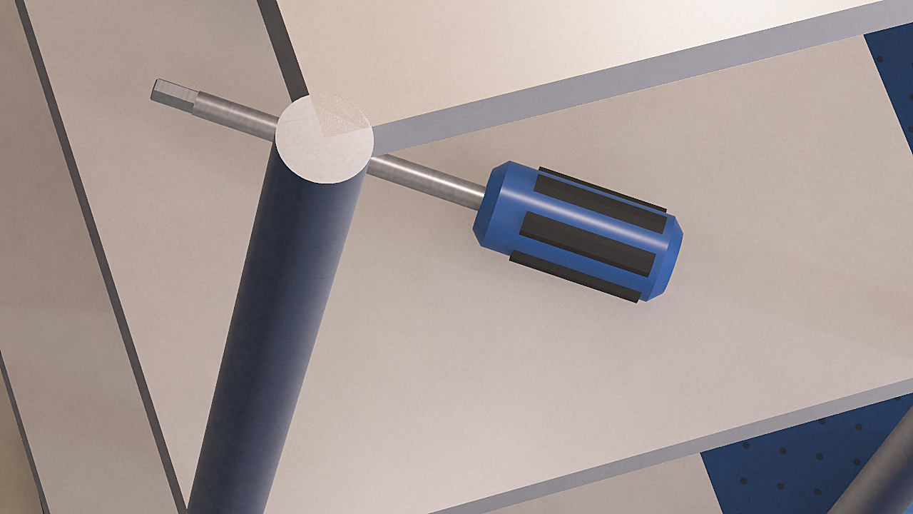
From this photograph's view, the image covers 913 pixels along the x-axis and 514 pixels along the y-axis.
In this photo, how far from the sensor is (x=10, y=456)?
1200mm

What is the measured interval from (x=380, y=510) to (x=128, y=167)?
0.322ft

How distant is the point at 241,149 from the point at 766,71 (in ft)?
0.42

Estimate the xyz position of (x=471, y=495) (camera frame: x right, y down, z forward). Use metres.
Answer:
(0.003, 0.053, 0.737)

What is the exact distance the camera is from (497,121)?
53.2 centimetres

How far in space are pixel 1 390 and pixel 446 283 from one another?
48.3cm

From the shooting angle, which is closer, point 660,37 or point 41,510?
point 660,37

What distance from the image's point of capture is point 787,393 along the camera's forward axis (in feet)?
2.49

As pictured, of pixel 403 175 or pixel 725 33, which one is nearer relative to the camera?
pixel 725 33

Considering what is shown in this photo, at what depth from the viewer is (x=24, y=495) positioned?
119.5 centimetres

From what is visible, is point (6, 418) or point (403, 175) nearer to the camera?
point (403, 175)

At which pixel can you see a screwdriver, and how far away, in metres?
[515, 210], 0.743 metres

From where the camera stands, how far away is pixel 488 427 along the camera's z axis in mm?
744

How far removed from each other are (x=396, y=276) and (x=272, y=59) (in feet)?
0.20

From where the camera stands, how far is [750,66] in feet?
2.59

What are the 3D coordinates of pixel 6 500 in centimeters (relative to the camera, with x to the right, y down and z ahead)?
(-16.1, 8.7, 119.3)

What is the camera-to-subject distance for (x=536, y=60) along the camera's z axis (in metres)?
0.53

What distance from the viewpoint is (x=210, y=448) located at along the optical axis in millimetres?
636
